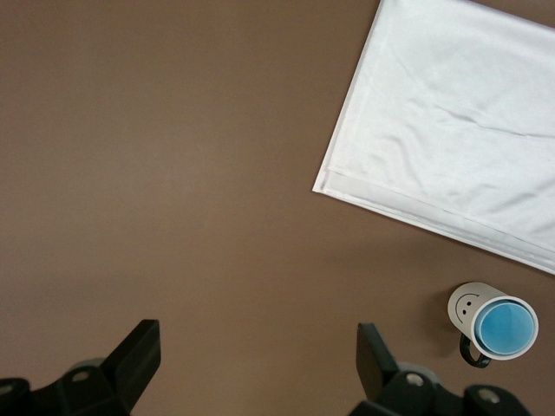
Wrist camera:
The point at column 499, row 396 and the point at column 200, row 303: which is further from the camera? Use a full sentence.
Answer:
Out of the point at column 499, row 396 and the point at column 200, row 303, the one further from the camera is the point at column 200, row 303.
Checking: how far is the point at column 155, row 23 from my camera right now? Round it. Use a full sentence.
Answer:
The z-distance from the camera to the point at column 155, row 23 is 54 cm.
how about the point at column 42, row 178, is it farther than 30 cm from the camera
Write 1 for yes and 0 for no.
Answer:
1
